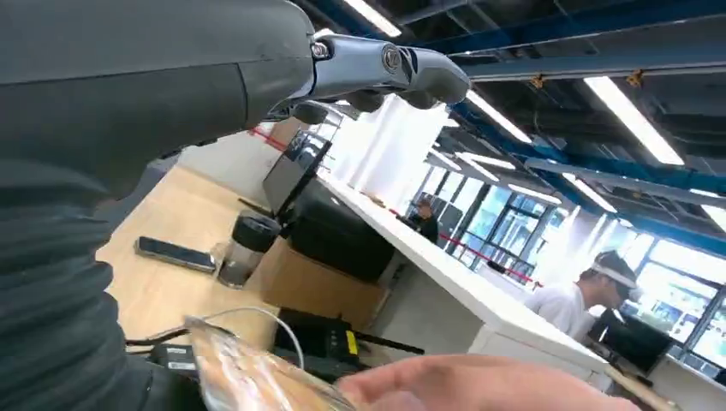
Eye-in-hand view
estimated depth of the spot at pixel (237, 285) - 27.7 inches.
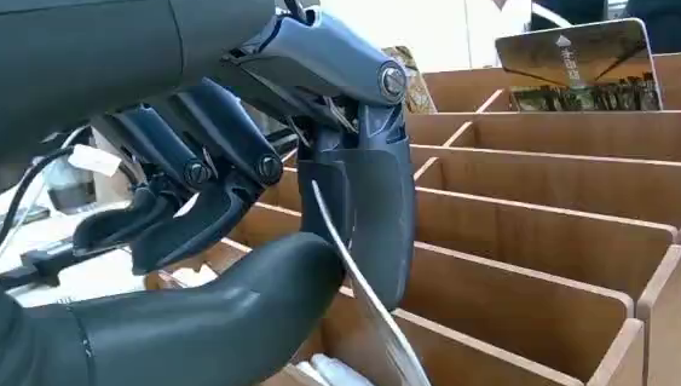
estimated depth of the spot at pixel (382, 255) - 4.7 inches.
